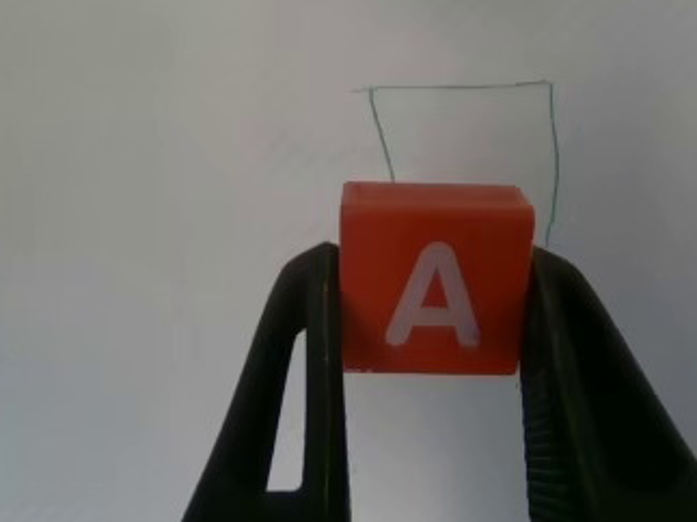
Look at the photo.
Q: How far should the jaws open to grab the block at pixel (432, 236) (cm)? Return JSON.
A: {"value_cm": 3.0}
